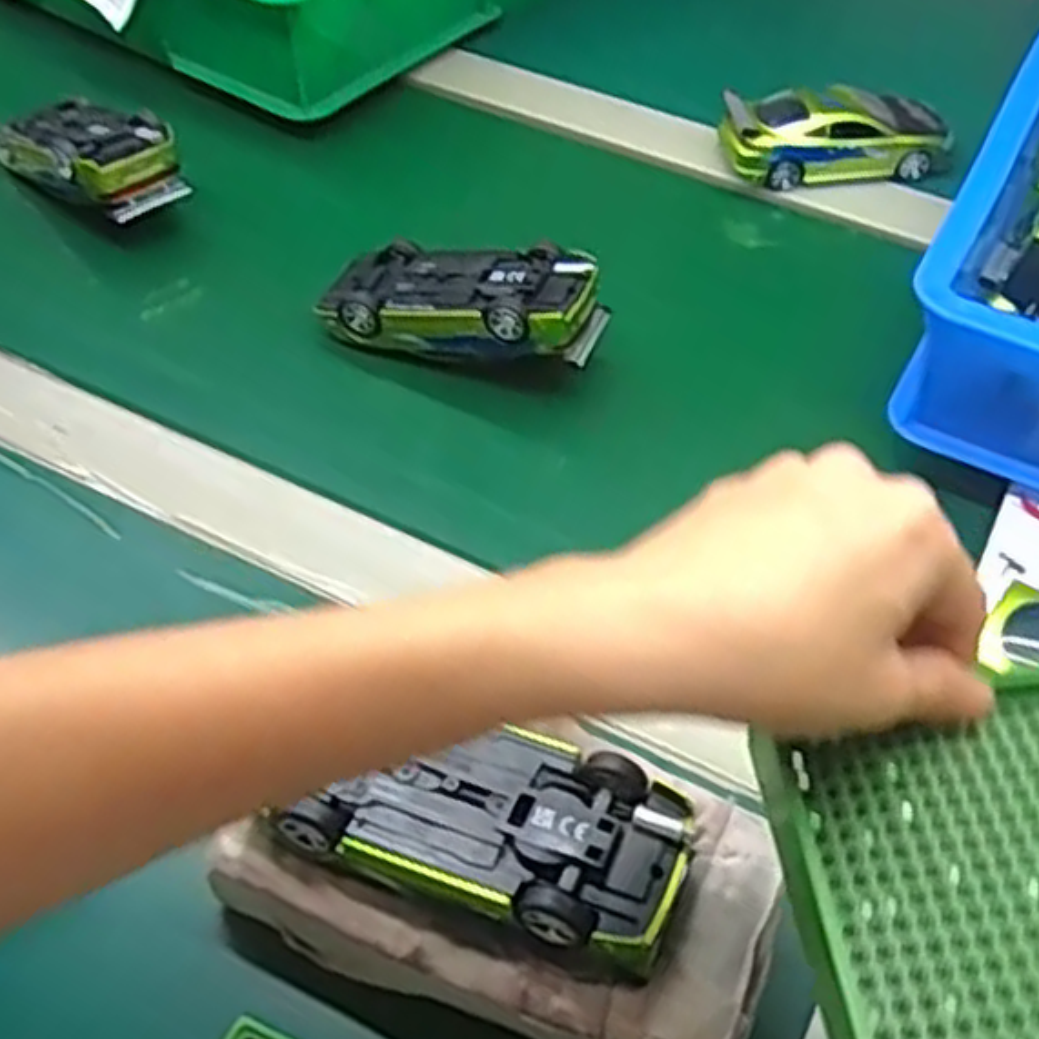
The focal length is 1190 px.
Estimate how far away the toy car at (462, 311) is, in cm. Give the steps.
Edge pixels: (317, 304), (607, 311)
True size ≈ 13.4 cm
Size in pixels = sqrt((607 - 317)^2 + (311 - 304)^2) = 290 px
Depth = focal length * true size / size in pixels = 1190 * 13.4 / 290 = 55.0 cm
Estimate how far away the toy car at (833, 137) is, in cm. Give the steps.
Edge pixels: (720, 143), (948, 130)
True size ≈ 12.8 cm
Size in pixels = sqrt((948 - 720)^2 + (143 - 130)^2) = 228 px
Depth = focal length * true size / size in pixels = 1190 * 12.8 / 228 = 66.8 cm
